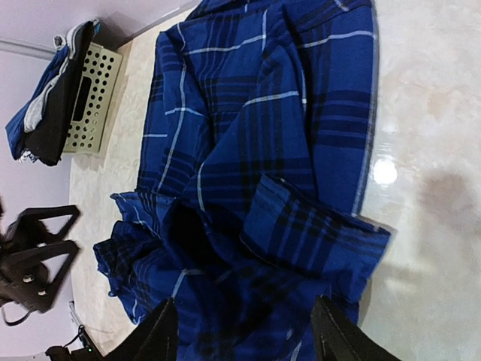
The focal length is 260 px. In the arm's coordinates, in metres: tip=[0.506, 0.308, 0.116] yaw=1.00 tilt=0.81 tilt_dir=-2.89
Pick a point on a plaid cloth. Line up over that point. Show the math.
Plaid cloth: pixel (239, 229)
Where the gripper would land: (315, 269)
Gap right in the picture ≈ -0.061 m
Gap up in the picture ≈ 0.024 m
Picture right, in the arm's axes = (cos(yaw), sin(yaw)) = (cos(1.00), sin(1.00)) = (0.540, 0.841)
Picture up, in the arm's axes = (-sin(yaw), cos(yaw)) = (-0.841, 0.540)
Move = gap right * picture right + gap up * picture up = -0.061 * (0.540, 0.841) + 0.024 * (-0.841, 0.540) = (-0.053, -0.038) m
Target = tip + move = (0.506, 0.308) + (-0.053, -0.038) = (0.453, 0.270) m
Distance to move = sqrt((-0.053)^2 + (-0.038)^2) = 0.065 m
Lined up to begin with (within 0.02 m)? 0.065 >= 0.02, so no
